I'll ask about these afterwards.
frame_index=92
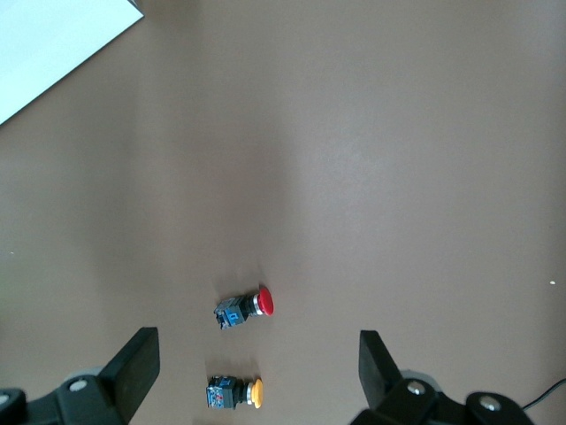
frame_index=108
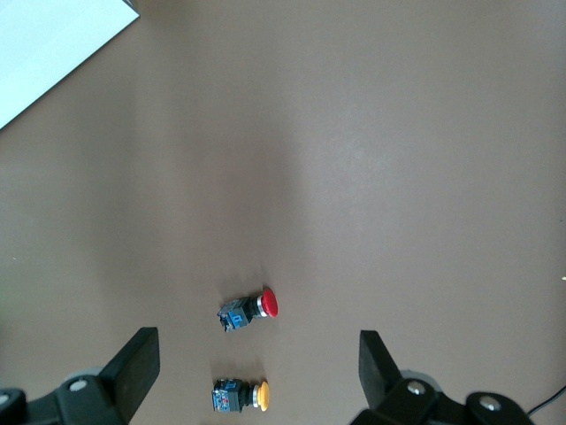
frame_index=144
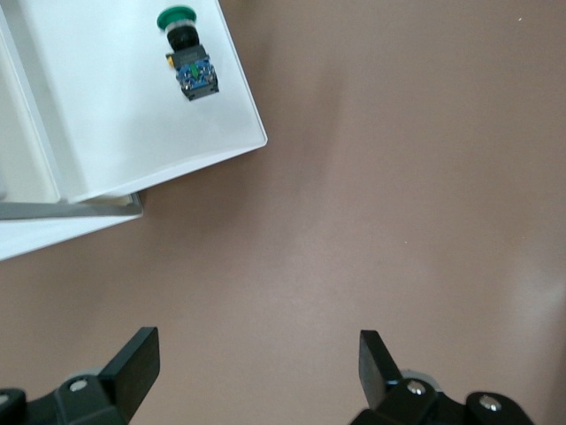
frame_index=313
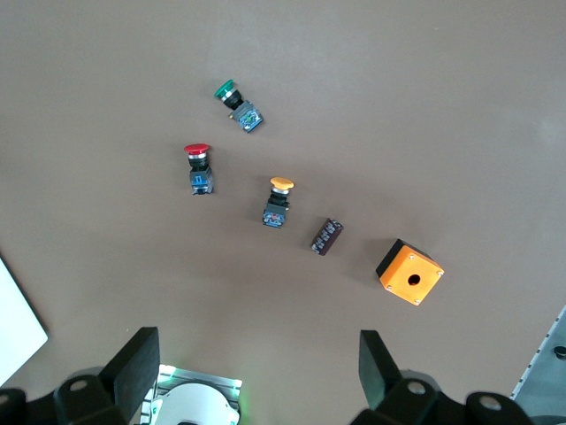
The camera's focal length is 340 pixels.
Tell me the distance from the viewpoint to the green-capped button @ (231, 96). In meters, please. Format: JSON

{"value_m": 0.516}

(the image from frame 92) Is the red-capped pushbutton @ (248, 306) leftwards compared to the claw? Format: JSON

{"value": true}

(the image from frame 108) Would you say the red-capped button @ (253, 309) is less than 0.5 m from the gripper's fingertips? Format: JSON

{"value": true}

